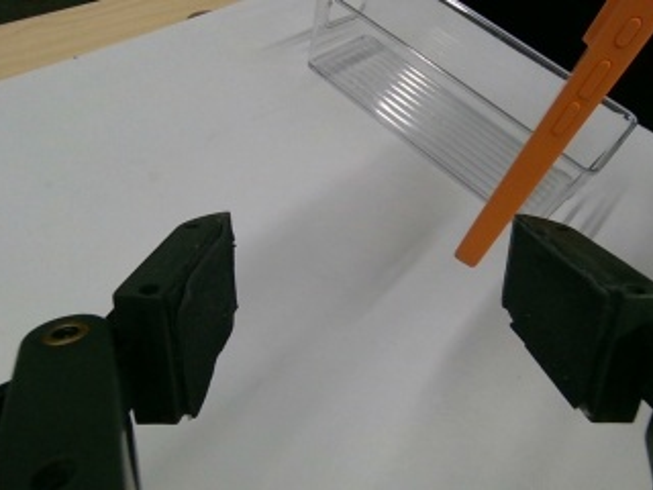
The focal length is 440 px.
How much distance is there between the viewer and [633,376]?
0.071 meters

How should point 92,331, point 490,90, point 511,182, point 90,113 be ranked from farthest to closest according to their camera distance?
1. point 490,90
2. point 90,113
3. point 511,182
4. point 92,331

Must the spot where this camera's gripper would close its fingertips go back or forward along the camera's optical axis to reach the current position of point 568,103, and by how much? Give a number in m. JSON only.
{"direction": "forward", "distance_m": 0.026}

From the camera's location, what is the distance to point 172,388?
0.077m

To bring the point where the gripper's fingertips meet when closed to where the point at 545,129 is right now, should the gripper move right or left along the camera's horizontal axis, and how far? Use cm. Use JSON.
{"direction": "right", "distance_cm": 5.9}

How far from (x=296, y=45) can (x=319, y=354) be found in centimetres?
30.6

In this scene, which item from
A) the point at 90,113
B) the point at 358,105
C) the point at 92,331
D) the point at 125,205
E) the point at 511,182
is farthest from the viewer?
the point at 358,105

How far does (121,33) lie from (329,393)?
38.4 centimetres

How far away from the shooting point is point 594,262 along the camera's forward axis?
7.8 cm

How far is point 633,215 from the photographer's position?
37.6cm

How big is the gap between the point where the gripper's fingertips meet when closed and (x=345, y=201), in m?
0.220

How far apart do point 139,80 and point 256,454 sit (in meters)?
0.298

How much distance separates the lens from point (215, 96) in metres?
0.366

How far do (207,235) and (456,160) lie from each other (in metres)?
0.316

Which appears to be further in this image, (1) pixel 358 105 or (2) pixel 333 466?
(1) pixel 358 105

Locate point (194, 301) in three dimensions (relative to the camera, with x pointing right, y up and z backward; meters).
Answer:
(-0.024, -0.010, -0.083)

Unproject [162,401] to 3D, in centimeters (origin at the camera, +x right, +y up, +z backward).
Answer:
(-2.9, -2.7, -7.8)

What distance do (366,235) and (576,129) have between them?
18.4cm

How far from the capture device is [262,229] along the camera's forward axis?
0.989 feet

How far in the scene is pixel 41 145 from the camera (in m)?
0.309

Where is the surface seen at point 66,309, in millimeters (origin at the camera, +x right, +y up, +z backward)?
(-143, -36, -249)

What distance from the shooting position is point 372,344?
26.8cm

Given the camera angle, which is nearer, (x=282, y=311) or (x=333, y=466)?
(x=333, y=466)

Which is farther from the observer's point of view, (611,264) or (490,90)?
(490,90)

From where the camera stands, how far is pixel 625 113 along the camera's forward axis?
331mm

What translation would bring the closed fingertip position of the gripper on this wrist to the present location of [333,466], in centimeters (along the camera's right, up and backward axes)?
(-1.0, -11.1, -11.5)
